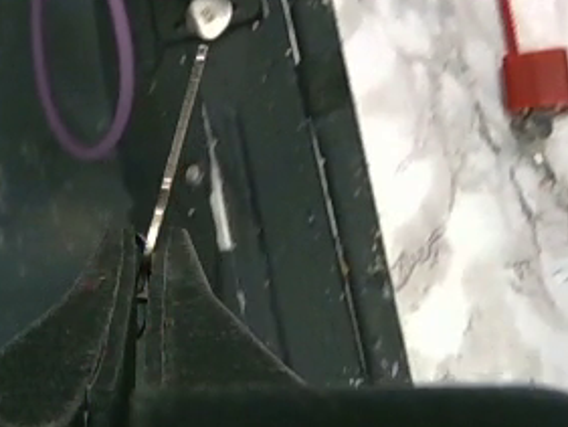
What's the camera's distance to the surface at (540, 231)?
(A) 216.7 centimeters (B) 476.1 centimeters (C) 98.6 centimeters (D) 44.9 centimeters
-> (D)
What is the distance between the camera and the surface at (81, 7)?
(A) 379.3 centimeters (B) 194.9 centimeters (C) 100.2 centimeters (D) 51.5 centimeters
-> (D)
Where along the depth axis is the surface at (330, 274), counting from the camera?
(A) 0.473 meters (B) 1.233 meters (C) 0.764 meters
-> (A)
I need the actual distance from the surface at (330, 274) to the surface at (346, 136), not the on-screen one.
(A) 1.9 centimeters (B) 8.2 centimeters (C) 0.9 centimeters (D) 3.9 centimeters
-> (B)
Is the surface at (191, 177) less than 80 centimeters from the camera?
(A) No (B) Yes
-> (B)
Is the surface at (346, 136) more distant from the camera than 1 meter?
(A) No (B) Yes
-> (A)
